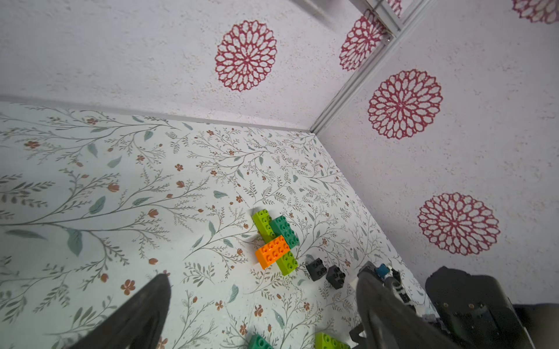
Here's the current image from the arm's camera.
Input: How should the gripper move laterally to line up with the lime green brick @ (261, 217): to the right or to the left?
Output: left
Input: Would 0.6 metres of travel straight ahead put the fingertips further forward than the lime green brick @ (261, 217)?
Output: yes
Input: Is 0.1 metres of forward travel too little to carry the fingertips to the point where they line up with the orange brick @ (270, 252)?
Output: yes
